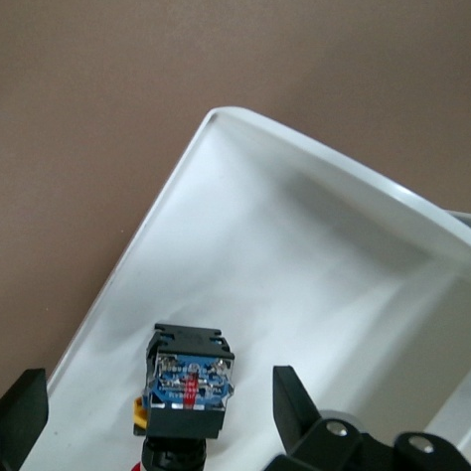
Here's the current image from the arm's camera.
The gap from the gripper tips to the button @ (189, 383) is around 0.6 inches.
